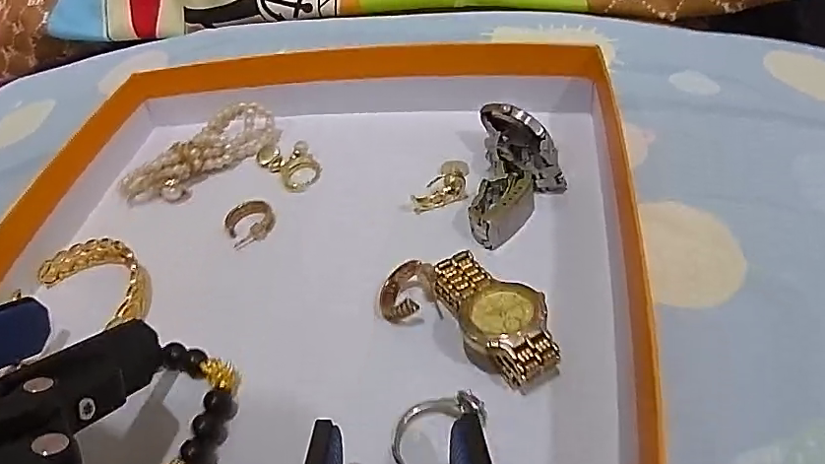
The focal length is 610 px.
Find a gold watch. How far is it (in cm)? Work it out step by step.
Location: (502, 318)
Edges: (463, 336), (538, 291)
Span in pixels = sqrt((538 - 463)^2 + (336 - 291)^2) = 87 px
True span ≈ 2.3 cm
Distance = focal length * true span / span in pixels = 610 * 2.3 / 87 = 16.1 cm
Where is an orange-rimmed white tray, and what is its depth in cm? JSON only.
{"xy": [284, 305], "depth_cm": 18.2}
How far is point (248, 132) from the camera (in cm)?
24.1
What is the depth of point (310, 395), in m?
0.159
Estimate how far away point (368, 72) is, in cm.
23.7
